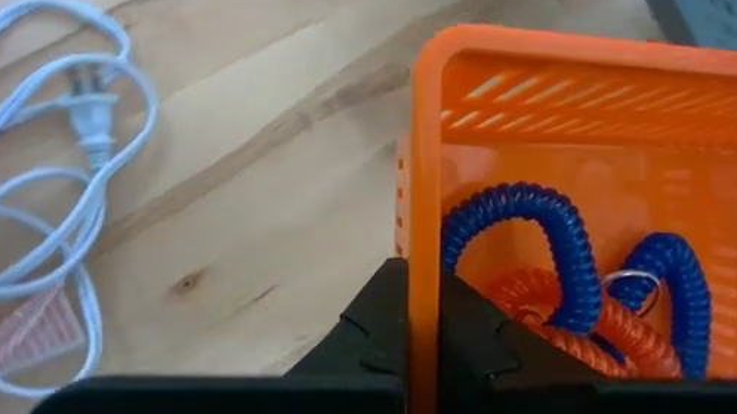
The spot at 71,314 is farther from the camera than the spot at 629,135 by 8 centimetres.
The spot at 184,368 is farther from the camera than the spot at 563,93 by 14 centimetres.
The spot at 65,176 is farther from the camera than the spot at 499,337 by 17 centimetres.
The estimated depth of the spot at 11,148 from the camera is 23 centimetres.
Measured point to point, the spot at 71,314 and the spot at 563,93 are 24 centimetres apart.
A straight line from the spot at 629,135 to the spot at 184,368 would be 23 centimetres long.
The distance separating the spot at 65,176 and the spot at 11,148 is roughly 3 centimetres.
